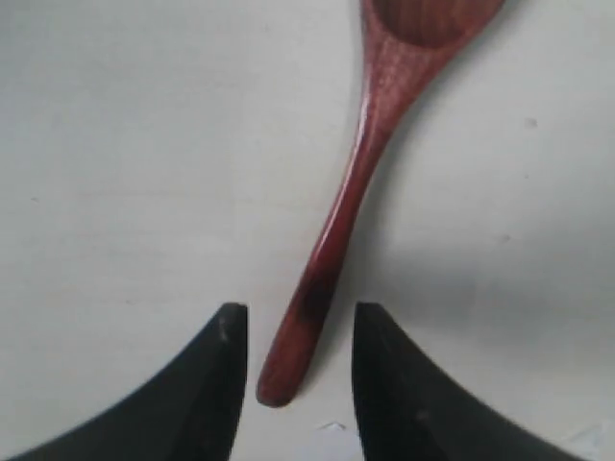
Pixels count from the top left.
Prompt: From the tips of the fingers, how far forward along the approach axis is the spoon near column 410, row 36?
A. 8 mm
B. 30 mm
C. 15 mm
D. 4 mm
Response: B

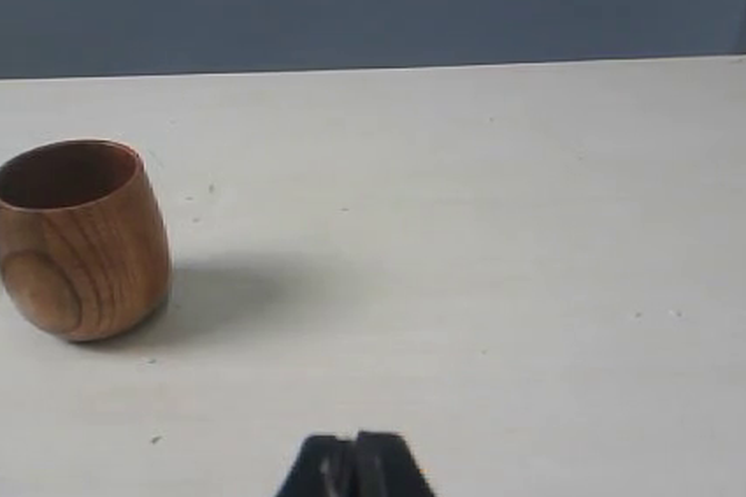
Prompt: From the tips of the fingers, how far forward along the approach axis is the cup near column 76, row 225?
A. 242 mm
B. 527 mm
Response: A

